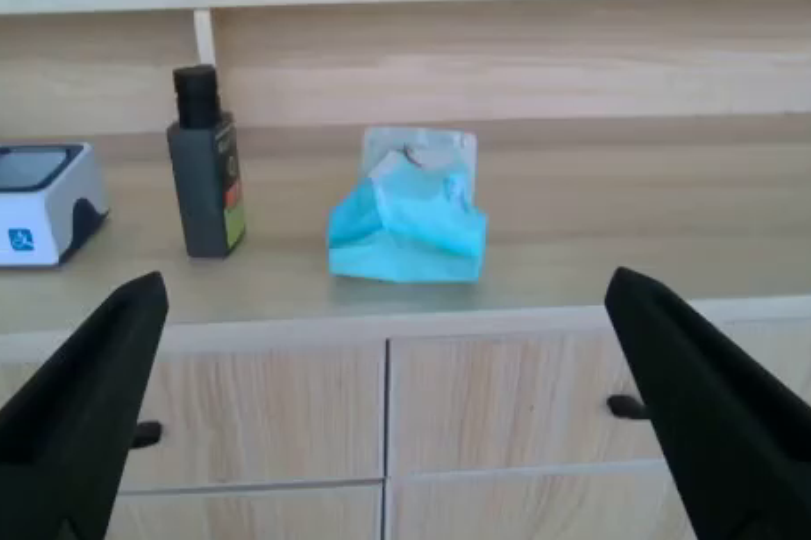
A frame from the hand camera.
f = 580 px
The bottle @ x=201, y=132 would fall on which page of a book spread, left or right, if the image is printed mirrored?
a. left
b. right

b.

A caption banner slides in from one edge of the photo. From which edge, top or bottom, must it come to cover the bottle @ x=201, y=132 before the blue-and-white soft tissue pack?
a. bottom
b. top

b.

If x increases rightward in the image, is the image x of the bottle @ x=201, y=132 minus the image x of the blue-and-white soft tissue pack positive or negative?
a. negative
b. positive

a.

